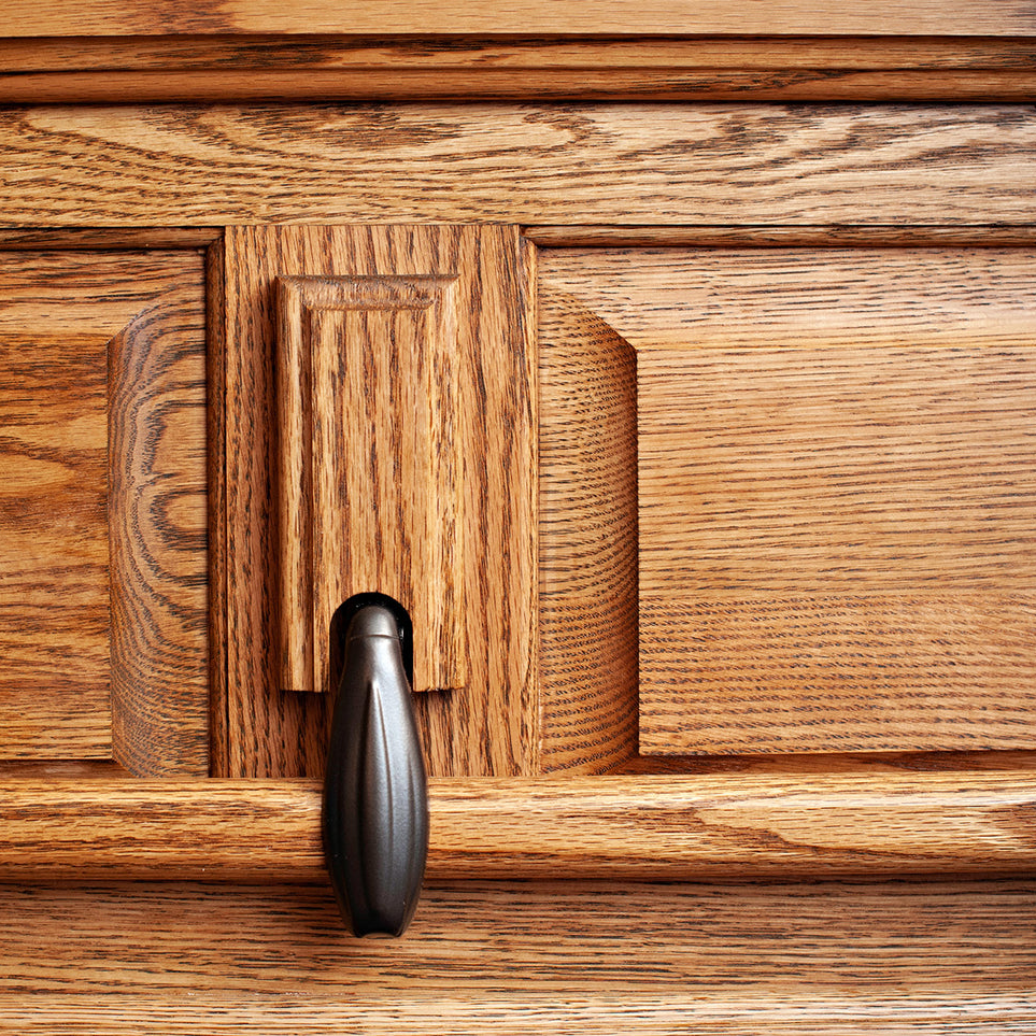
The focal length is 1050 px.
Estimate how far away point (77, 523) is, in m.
0.178
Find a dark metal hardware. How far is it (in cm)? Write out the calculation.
Position in the image: (374, 781)
Endpoints: (371, 604), (378, 934)
Apparent size = sqrt((378 - 371)^2 + (934 - 604)^2) = 330 px
Actual size ≈ 5.1 cm
Depth = focal length * actual size / apparent size = 1050 * 5.1 / 330 = 16.2 cm
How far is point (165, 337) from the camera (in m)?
0.180
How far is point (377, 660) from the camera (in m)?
0.165
